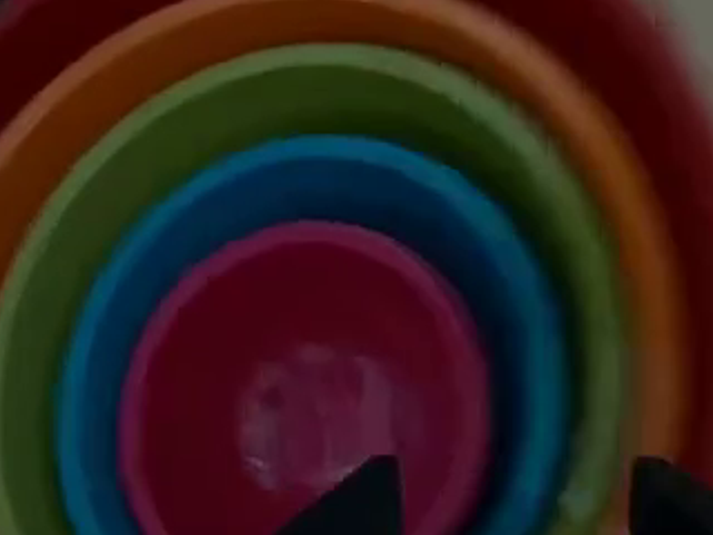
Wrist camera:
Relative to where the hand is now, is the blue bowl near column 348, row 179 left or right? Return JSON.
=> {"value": "left"}
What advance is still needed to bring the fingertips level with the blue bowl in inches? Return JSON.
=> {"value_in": 5.0}
